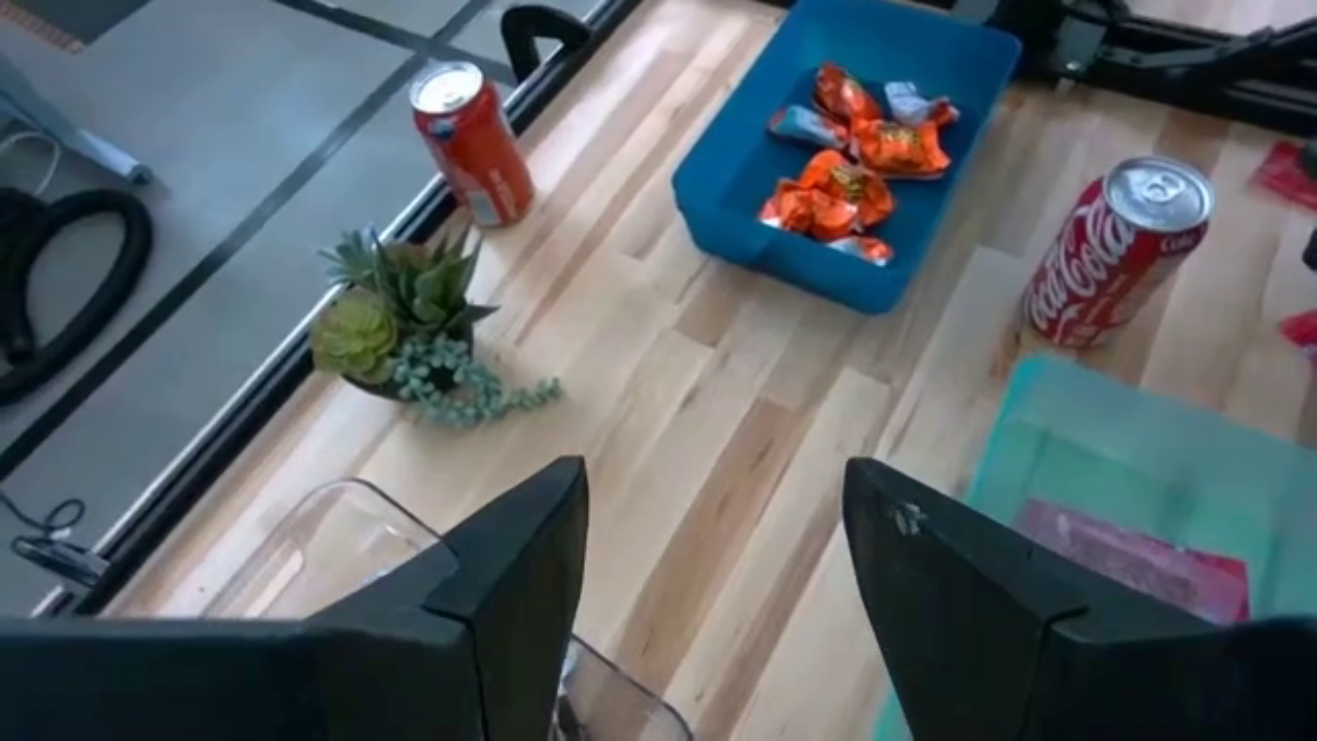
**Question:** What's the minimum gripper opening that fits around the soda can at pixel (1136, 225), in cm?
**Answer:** about 7 centimetres

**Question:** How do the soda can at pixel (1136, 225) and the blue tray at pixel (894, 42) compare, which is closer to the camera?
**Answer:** the soda can

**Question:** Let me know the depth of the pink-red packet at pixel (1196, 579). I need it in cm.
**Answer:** about 38 centimetres

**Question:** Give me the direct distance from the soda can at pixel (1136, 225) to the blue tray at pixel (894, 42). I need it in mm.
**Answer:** about 294 millimetres

